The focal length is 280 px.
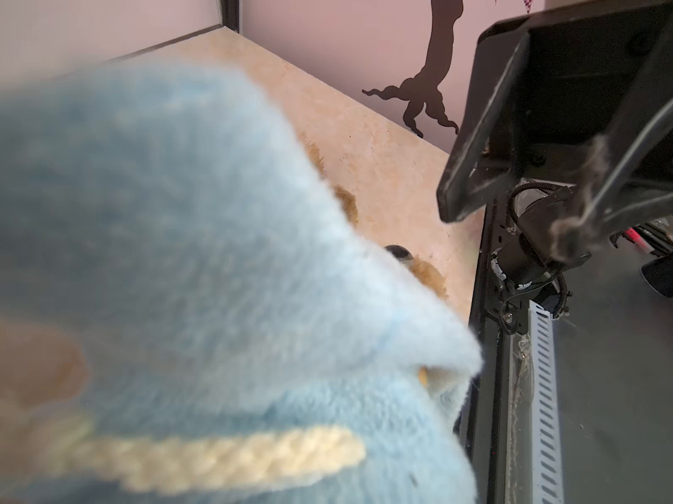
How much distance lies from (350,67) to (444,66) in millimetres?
216

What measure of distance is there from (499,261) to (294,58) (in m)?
0.650

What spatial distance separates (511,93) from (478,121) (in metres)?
0.030

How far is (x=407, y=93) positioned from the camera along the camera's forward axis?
646mm

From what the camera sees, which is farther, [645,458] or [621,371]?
[621,371]

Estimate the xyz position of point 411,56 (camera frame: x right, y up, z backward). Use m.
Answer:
(0.163, 0.398, -0.592)

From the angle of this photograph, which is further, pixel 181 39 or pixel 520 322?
pixel 181 39

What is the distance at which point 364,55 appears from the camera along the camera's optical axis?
631 millimetres

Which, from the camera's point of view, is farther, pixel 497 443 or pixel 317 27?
pixel 317 27

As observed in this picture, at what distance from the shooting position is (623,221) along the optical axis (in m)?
0.093

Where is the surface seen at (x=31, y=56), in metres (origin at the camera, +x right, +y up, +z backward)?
(-0.464, 0.278, -0.425)

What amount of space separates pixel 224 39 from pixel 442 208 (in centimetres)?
74.0

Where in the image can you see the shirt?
(152, 219)

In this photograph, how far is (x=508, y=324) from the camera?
1.326 ft

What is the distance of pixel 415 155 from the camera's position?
58.2 cm

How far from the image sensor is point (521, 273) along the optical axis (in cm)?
41.9

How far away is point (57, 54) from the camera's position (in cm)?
44.9

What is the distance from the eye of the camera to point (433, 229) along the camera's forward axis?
48.2 cm
